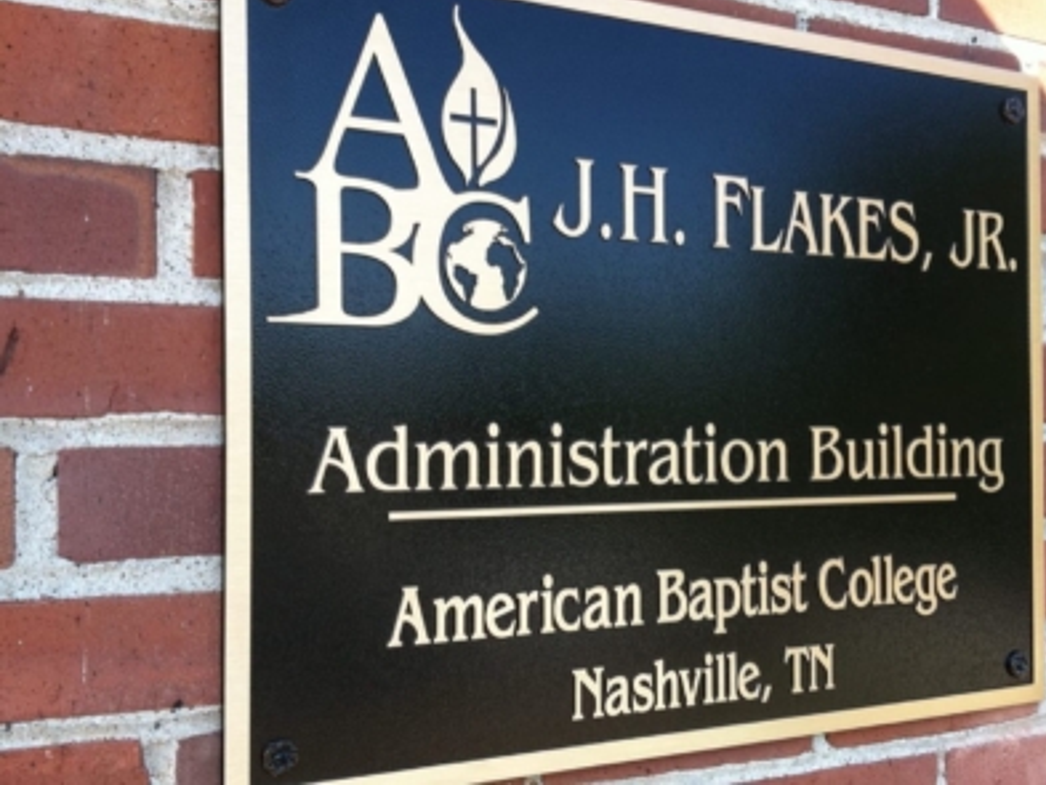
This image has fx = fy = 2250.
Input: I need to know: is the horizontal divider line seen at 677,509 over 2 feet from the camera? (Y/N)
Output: Y
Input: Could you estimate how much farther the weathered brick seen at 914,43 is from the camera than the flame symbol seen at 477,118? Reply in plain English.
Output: 0.6 feet, approximately.
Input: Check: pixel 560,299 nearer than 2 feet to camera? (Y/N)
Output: N
